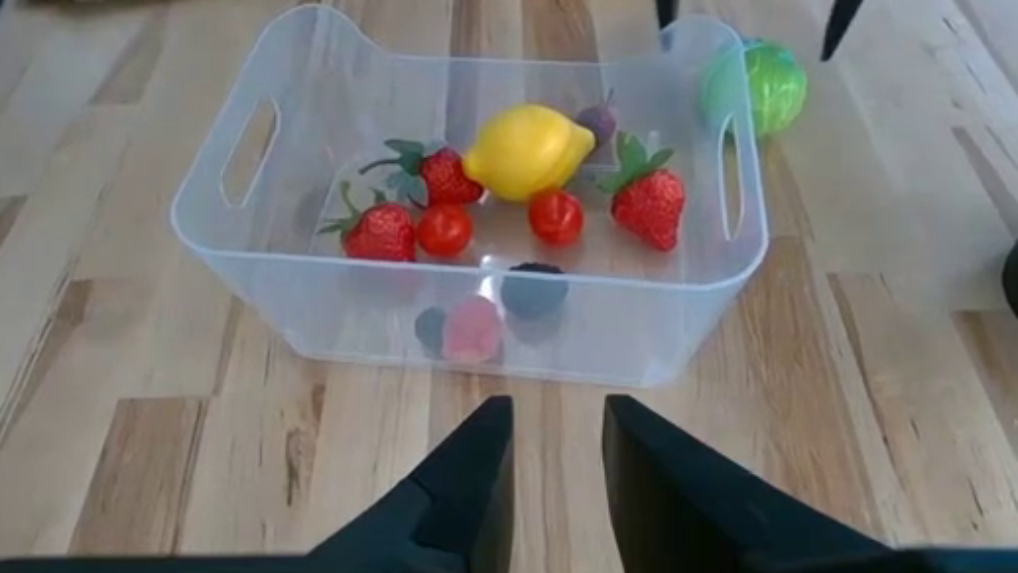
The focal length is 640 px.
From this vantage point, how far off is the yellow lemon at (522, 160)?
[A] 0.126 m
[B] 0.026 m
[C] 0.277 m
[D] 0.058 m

[C] 0.277 m

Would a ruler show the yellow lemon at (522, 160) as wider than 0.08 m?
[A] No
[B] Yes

[A] No

